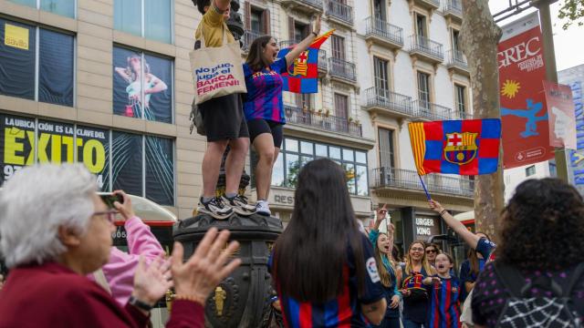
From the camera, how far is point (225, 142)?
18.5 feet

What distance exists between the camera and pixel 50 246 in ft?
6.46

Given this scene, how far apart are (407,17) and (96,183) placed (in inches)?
1386

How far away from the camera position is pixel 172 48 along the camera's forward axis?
22141 mm

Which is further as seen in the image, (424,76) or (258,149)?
(424,76)

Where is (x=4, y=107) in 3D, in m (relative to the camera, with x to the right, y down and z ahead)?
(-8.08, -1.57, 17.92)

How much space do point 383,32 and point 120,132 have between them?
1758 cm

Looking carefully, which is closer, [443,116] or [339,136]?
[339,136]

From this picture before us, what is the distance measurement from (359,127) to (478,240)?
25.3m

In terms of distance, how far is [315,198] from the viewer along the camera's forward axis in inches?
121

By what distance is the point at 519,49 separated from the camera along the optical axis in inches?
422

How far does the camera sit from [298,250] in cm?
298

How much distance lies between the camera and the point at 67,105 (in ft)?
64.1

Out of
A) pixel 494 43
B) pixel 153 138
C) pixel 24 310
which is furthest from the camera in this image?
pixel 153 138

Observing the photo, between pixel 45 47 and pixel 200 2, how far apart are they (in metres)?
14.7

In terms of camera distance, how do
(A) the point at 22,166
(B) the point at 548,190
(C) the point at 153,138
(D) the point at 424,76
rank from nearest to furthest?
(B) the point at 548,190 → (A) the point at 22,166 → (C) the point at 153,138 → (D) the point at 424,76

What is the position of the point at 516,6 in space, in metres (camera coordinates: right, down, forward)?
(3.84, -2.70, 10.95)

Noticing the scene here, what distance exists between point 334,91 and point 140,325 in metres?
28.4

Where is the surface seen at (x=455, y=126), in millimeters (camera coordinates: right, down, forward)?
(2137, -494, 8336)

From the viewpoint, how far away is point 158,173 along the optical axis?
836 inches

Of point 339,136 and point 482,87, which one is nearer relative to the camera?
point 482,87

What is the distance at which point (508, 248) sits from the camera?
2.61 metres

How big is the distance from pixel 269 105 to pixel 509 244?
3717 millimetres
